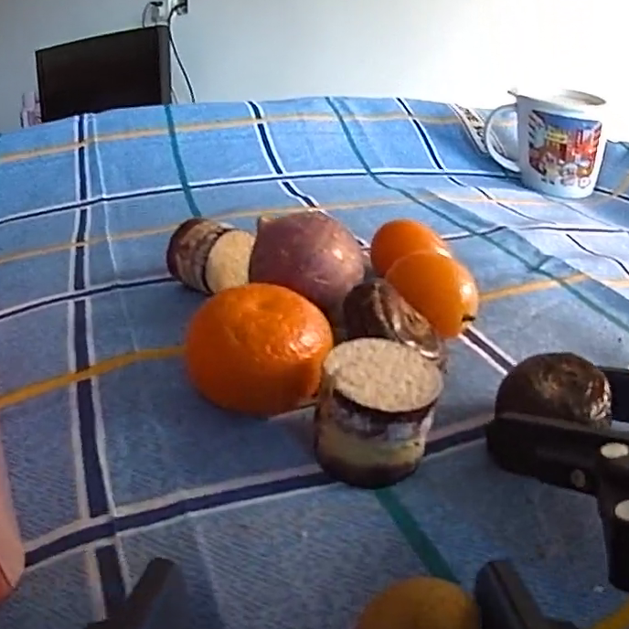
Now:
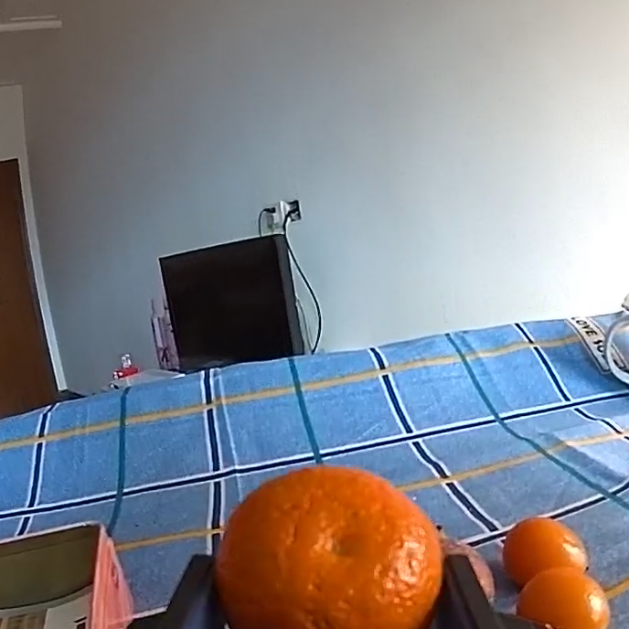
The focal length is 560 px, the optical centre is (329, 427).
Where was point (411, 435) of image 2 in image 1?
[282, 176]
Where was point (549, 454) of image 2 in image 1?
[420, 201]
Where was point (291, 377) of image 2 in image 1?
[165, 120]
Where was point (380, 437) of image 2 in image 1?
[251, 175]
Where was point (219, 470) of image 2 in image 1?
[87, 199]
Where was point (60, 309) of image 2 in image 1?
out of view
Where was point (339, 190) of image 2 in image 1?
out of view
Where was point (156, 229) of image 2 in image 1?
[35, 23]
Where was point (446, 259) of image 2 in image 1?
[333, 61]
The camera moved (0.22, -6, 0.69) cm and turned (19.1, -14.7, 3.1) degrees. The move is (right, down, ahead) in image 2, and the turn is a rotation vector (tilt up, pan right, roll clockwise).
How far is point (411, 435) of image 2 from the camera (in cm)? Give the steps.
Same point in image 1: (282, 176)
Lens distortion: too large to triangulate
Depth ≈ 44.5 cm
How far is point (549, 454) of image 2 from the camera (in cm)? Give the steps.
Same point in image 1: (420, 201)
Lens distortion: too large to triangulate
Depth ≈ 37.7 cm
